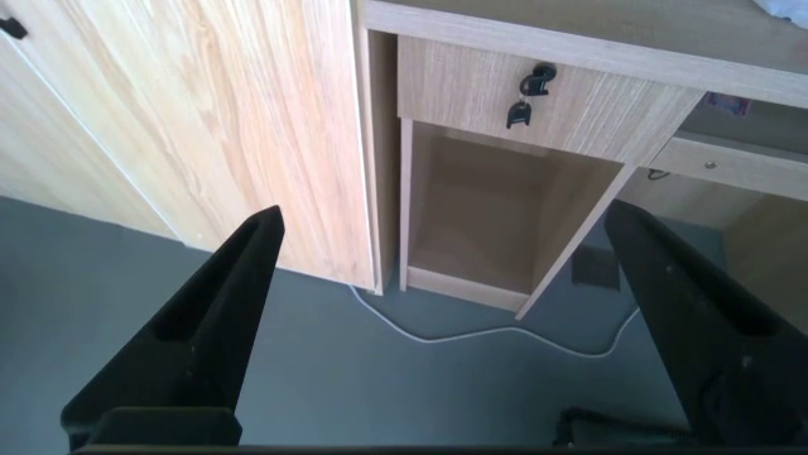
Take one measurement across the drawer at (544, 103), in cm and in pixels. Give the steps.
Physical size ≈ 30.2 cm
Opposite edges: (399, 76), (676, 129)
Size in the image = √((676 - 399)² + (129 - 76)²) = 282 px
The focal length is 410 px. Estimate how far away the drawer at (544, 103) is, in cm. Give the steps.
Distance = focal length · physical size / size in the image = 410 · 30.2 / 282 = 43.9 cm
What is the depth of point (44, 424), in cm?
84.8
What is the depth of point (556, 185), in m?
0.858
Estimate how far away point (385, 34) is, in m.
0.450
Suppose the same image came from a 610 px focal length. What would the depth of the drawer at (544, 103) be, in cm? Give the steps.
Distance = focal length · physical size / size in the image = 610 · 30.2 / 282 = 65.3 cm
